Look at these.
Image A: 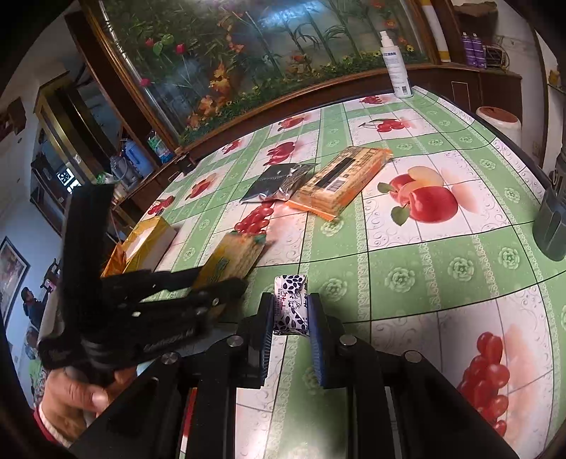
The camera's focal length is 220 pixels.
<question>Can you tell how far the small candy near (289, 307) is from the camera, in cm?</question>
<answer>11.5 centimeters</answer>
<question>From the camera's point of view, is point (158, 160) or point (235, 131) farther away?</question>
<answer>Point (158, 160)</answer>
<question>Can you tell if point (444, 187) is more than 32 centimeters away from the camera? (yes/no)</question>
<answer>No</answer>
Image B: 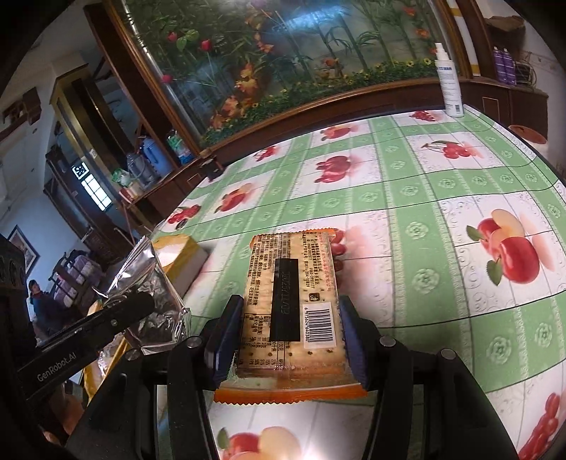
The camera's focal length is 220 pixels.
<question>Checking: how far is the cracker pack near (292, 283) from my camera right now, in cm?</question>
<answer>12.4 centimeters</answer>
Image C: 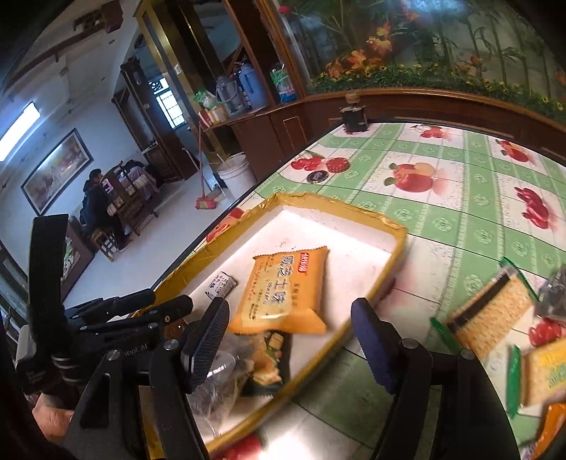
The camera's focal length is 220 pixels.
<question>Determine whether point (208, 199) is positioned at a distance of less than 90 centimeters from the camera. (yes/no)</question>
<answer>No</answer>
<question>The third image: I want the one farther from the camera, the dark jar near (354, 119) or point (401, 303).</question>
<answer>The dark jar near (354, 119)</answer>
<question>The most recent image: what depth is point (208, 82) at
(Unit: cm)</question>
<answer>151.5 centimeters</answer>
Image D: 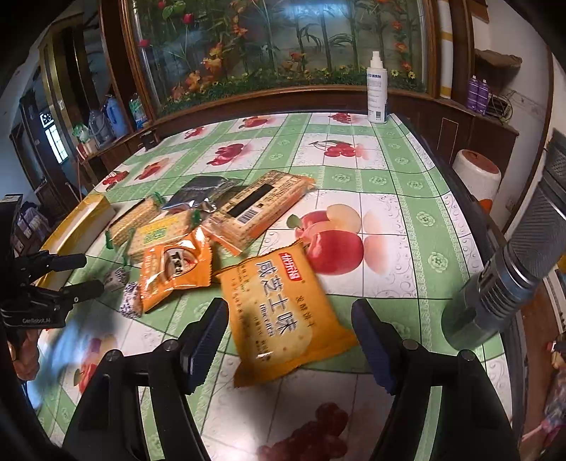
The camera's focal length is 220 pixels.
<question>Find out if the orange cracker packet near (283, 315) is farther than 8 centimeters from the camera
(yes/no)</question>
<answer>Yes</answer>
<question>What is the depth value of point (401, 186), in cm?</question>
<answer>24.3 centimeters</answer>
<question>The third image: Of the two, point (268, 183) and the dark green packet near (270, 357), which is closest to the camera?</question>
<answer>The dark green packet near (270, 357)</answer>
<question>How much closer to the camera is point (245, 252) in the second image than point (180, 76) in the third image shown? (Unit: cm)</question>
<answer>107.5 centimeters</answer>
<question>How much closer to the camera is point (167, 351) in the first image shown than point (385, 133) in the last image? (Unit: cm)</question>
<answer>26.5 centimeters</answer>
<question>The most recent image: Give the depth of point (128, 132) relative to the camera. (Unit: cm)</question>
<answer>117.7 centimeters</answer>
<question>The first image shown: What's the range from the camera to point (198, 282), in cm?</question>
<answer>19.9 centimeters</answer>
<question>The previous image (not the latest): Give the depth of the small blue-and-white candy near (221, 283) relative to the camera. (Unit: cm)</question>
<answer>22.9 centimeters</answer>
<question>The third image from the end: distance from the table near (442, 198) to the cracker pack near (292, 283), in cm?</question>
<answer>19.7 centimeters</answer>
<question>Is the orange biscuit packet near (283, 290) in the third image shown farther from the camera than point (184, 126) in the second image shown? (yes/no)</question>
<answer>No</answer>
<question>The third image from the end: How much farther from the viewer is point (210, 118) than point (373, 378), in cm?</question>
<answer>115.7 centimeters</answer>
